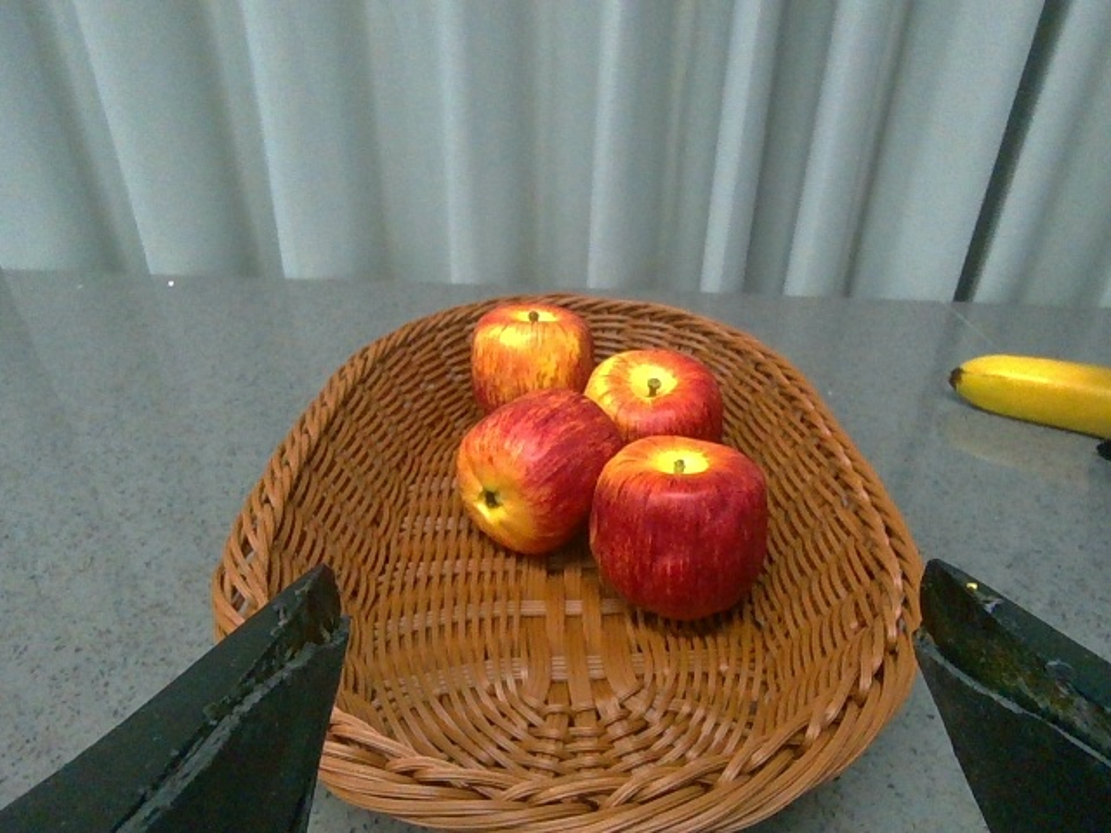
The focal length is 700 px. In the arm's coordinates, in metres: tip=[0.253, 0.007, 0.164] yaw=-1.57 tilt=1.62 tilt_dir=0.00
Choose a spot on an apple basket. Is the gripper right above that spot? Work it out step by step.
Apple basket: pixel (365, 764)
Where the gripper would land: below the picture
Error right in the picture ~ -0.052 m
Error up in the picture ~ 0.029 m
Picture right, in the arm's axes = (cos(yaw), sin(yaw)) = (cos(-1.57), sin(-1.57)) = (0.001, -1.000)
Picture up, in the arm's axes = (-sin(yaw), cos(yaw)) = (1.000, 0.001)
Move = error right * picture right + error up * picture up = -0.052 * (0.001, -1.000) + 0.029 * (1.000, 0.001) = (0.029, 0.052) m
Goal = tip + move = (0.253, 0.007) + (0.029, 0.052) = (0.282, 0.059) m
Length of the move = sqrt(0.029**2 + 0.052**2) = 0.060 m
Lined up (within 0.02 m)? 0.060 >= 0.02, so no
